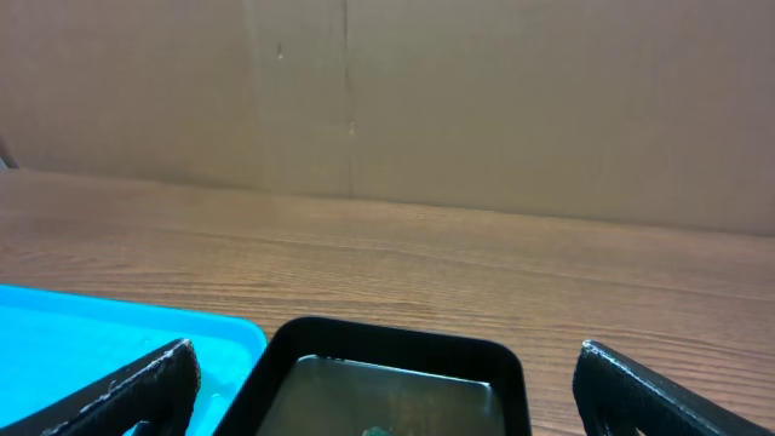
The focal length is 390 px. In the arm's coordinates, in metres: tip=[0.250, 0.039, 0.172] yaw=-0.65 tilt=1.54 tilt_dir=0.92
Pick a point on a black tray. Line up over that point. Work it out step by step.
Black tray: pixel (348, 377)
Going straight down, the gripper lands: below the image
Gap right in the image ≈ -0.027 m
Gap up in the image ≈ 0.156 m
Image right, in the arm's axes = (cos(yaw), sin(yaw)) = (cos(-0.65), sin(-0.65)) = (0.796, -0.605)
Image up, in the arm's axes = (-sin(yaw), cos(yaw)) = (0.605, 0.796)
Move = gap right * image right + gap up * image up = -0.027 * (0.796, -0.605) + 0.156 * (0.605, 0.796) = (0.073, 0.141) m
Target = tip + move = (0.250, 0.039) + (0.073, 0.141) = (0.323, 0.180) m
Length of the move = sqrt(0.073^2 + 0.141^2) = 0.159 m
Lined up before moving (within 0.02 m)? 0.159 >= 0.02, so no
